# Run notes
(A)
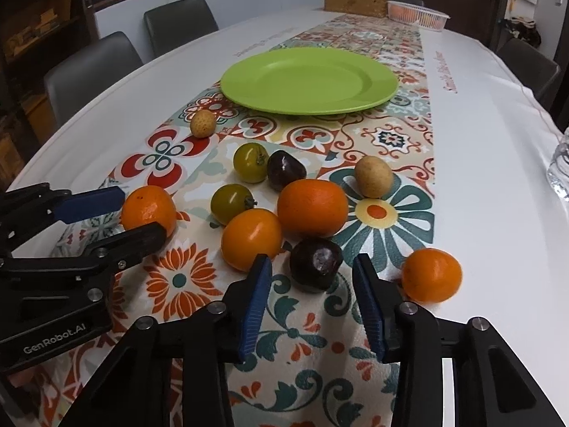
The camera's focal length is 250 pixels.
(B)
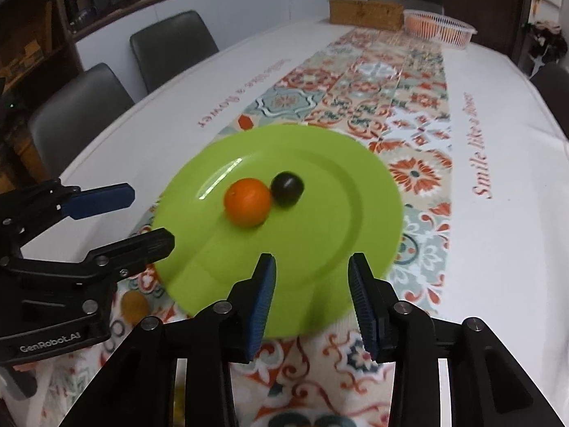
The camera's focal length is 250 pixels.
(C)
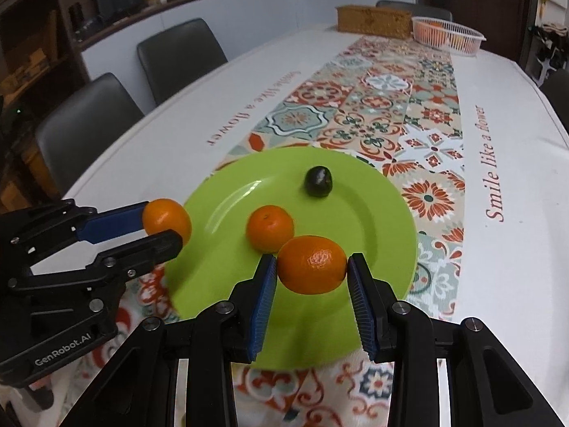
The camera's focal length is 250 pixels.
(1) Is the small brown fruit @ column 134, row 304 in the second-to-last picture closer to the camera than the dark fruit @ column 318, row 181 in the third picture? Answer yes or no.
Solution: Yes
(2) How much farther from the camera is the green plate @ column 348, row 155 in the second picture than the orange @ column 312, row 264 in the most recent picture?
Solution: 5.0 inches
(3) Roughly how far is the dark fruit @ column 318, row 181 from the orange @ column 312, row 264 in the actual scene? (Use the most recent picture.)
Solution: 5.0 inches
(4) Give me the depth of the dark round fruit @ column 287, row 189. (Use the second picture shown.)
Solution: 8.0 inches
